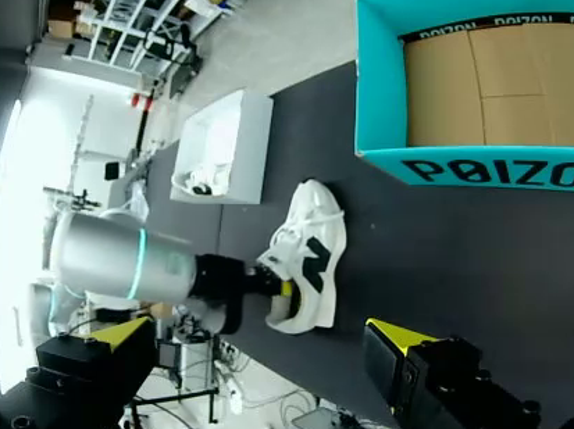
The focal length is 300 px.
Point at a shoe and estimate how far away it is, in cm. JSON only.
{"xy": [303, 254], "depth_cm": 49.8}
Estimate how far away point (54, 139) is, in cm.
390.1
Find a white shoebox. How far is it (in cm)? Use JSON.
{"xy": [205, 146], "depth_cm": 99.9}
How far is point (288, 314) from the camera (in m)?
0.52
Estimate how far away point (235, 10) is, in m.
2.93
